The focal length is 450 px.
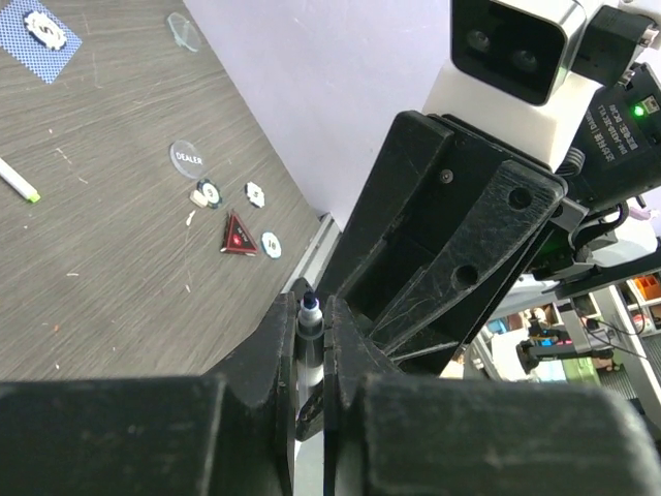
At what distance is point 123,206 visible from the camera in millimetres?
431

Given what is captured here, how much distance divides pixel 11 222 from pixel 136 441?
382 millimetres

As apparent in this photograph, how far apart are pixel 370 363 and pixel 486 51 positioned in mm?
128

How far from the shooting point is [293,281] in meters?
0.647

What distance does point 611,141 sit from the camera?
0.209m

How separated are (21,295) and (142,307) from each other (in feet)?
0.345

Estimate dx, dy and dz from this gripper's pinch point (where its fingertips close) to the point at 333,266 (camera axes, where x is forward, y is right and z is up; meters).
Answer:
(0.024, 0.009, 0.012)

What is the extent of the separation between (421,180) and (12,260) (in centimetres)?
31.5

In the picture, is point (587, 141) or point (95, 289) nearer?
point (587, 141)

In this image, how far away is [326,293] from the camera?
169 mm

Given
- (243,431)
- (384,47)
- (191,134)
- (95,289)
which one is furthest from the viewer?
(384,47)

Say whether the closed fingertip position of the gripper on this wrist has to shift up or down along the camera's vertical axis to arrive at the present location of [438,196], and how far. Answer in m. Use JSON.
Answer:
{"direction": "up", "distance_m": 0.039}

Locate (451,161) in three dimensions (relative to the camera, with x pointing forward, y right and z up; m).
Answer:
(0.173, 0.046, 0.033)

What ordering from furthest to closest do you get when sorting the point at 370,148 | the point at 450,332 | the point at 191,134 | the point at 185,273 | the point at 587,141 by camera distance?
the point at 370,148, the point at 191,134, the point at 185,273, the point at 587,141, the point at 450,332

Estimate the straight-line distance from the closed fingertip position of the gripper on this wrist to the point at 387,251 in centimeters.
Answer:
4.7

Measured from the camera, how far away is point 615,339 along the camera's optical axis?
913 millimetres

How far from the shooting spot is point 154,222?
45.8 cm

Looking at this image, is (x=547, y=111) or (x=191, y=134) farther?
(x=191, y=134)

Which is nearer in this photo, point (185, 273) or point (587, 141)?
point (587, 141)

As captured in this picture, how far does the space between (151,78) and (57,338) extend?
35.0 cm

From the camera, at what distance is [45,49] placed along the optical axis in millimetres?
420

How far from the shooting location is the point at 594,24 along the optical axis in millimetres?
143

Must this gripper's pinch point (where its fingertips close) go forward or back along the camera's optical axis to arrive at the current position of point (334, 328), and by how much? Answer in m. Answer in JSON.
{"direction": "back", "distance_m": 0.040}

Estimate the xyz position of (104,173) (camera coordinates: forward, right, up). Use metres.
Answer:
(0.426, -0.221, 0.073)

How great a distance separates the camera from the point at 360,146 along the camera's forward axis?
0.742 meters

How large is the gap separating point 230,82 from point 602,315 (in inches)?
33.17

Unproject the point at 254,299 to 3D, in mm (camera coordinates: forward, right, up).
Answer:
(555, -96, -64)
